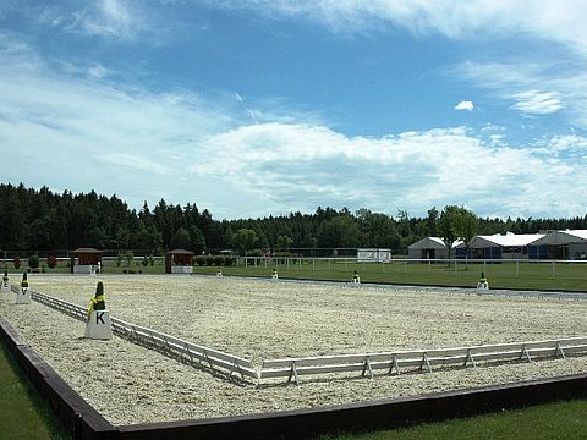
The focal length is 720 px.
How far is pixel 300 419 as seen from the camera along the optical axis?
7.43m

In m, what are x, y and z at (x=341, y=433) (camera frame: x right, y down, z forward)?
(0.51, 2.26, 7.63)

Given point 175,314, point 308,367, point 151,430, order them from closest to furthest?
point 151,430
point 308,367
point 175,314

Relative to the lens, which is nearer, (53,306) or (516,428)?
(516,428)

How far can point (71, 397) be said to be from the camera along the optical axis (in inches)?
320

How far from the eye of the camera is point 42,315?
865 inches

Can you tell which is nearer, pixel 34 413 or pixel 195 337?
pixel 34 413

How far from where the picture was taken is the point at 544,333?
17.1m

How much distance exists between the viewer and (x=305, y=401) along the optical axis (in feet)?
30.7

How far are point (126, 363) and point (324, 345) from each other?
428 centimetres

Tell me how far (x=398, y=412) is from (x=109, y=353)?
7507mm

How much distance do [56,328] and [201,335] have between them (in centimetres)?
414

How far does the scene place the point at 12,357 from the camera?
13.0 m

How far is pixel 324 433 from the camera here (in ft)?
24.8

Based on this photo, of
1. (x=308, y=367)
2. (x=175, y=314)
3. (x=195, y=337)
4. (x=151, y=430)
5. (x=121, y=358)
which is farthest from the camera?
(x=175, y=314)

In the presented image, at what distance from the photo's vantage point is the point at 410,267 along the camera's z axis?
69.8 metres

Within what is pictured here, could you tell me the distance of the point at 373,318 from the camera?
2123cm

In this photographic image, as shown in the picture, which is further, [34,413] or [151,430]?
[34,413]

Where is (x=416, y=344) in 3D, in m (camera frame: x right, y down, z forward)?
(2.56, 2.59, 15.05)

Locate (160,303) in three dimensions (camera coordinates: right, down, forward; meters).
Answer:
(-5.09, 3.21, 27.69)

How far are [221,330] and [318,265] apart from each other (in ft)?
180

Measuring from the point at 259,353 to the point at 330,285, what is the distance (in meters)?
28.4

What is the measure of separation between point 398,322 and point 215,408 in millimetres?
11795
